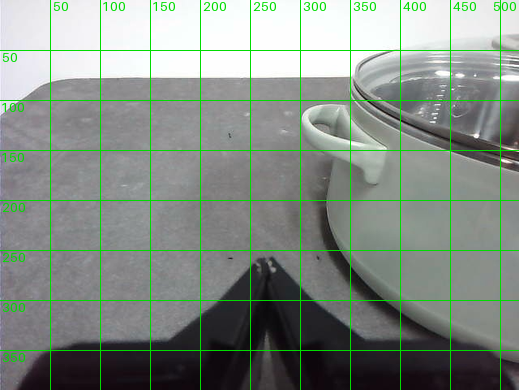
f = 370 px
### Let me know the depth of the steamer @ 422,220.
around 20.2 cm

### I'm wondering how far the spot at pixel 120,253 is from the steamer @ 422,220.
around 23.2 cm

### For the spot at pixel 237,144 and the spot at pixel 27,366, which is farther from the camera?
the spot at pixel 237,144

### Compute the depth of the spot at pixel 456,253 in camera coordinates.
around 19.4 cm

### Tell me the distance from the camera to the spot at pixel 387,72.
around 30.8 cm

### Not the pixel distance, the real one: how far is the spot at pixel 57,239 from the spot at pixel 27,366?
around 12.0 cm

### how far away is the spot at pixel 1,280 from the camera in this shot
around 27.9 cm

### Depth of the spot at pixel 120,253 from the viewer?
around 30.5 cm

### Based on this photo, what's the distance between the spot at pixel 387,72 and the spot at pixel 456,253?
around 17.6 cm

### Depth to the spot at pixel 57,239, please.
around 31.8 cm

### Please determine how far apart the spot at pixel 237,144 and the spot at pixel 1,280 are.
around 29.1 cm

